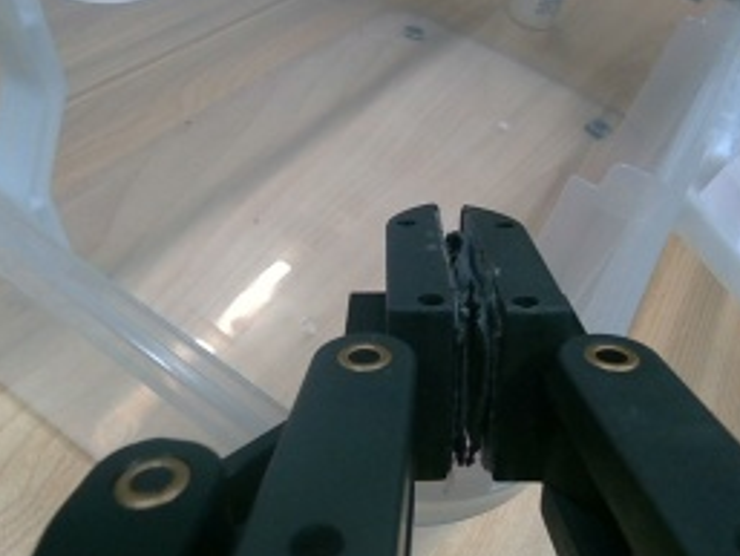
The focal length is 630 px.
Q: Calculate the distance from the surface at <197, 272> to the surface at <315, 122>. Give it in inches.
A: 4.1 inches.
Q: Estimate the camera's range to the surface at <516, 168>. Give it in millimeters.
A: 297 millimeters.
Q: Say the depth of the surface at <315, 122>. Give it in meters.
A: 0.292 meters.
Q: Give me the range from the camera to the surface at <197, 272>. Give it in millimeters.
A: 226 millimeters.
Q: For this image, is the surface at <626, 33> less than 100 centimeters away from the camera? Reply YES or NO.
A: YES.
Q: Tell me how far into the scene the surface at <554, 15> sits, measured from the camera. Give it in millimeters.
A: 403 millimeters.
